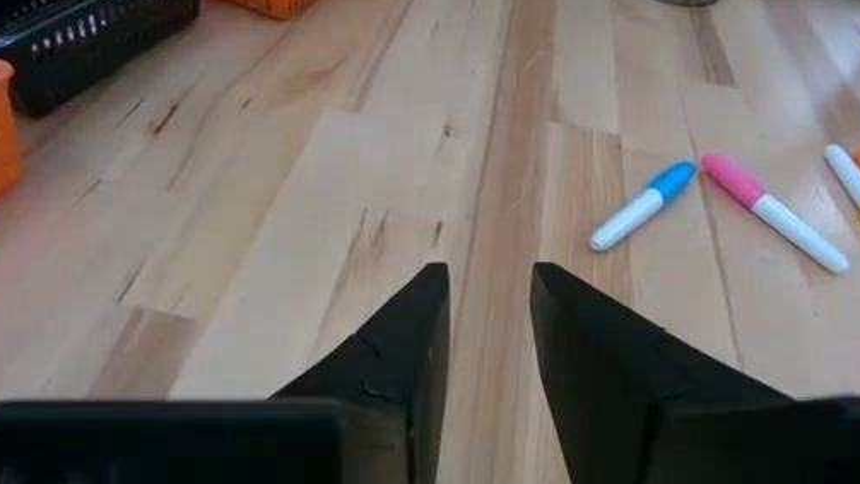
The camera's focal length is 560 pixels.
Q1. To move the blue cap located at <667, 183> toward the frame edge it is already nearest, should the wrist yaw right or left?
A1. left

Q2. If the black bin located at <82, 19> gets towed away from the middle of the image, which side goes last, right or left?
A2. right

